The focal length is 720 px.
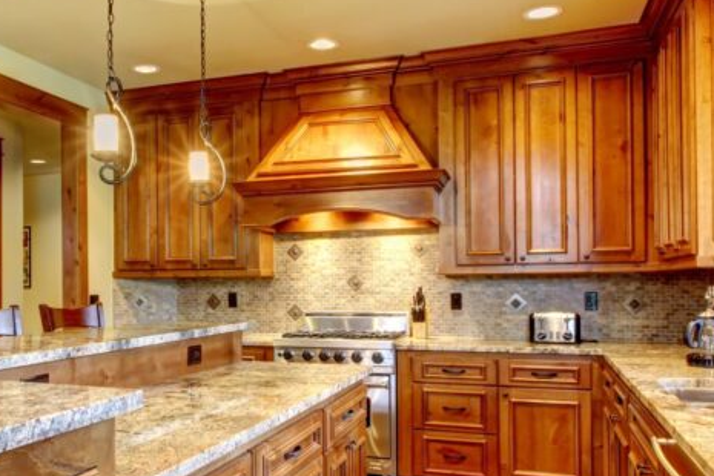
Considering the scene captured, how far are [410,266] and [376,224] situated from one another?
0.37 m

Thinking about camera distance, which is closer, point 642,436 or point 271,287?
point 642,436

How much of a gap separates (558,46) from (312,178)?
63.2 inches

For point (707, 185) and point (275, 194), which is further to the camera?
point (275, 194)

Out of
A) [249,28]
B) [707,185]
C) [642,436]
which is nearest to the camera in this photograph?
[642,436]

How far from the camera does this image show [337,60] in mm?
4743

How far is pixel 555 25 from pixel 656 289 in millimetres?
1691

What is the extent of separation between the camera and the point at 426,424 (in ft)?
14.3

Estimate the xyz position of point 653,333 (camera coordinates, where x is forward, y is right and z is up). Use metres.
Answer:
(4.68, 1.72, -0.59)

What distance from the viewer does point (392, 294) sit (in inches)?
200

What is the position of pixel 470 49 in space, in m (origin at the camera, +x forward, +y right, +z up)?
(4.61, 0.64, 1.12)

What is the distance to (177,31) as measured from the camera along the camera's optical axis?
3992mm

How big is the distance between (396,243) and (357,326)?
25.6 inches

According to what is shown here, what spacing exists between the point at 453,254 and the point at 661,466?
2.60m

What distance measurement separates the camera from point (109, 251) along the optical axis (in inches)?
202

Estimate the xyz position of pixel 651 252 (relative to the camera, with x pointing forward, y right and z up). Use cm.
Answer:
(434, 158, -10)

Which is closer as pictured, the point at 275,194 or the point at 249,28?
the point at 249,28

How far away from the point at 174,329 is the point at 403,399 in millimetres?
1998

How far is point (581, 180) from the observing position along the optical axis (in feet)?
14.9

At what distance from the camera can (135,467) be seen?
1.38m

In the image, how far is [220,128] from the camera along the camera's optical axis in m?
5.04

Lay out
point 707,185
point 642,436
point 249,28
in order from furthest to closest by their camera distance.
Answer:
point 249,28
point 707,185
point 642,436

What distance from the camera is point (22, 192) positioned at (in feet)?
20.6
